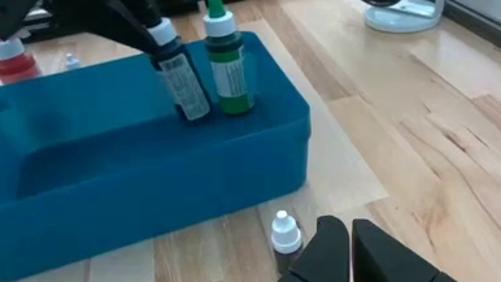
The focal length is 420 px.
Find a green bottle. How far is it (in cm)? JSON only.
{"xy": [223, 40], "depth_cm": 37.6}
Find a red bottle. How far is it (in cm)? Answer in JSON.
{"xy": [16, 66], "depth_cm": 39.3}
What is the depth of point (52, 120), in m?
0.400
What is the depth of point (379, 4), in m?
0.519
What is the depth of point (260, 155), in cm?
28.9
